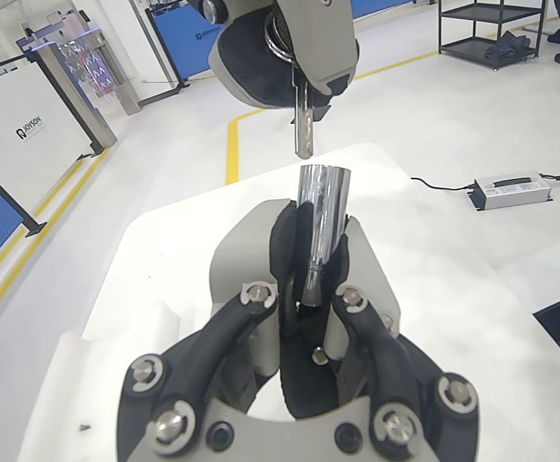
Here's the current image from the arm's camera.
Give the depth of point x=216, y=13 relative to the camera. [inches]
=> 4 in
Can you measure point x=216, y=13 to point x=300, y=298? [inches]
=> 4 in
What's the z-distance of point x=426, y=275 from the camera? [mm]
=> 378 mm
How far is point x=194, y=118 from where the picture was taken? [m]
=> 3.44 m
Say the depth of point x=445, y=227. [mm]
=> 424 mm
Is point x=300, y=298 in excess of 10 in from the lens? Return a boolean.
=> false
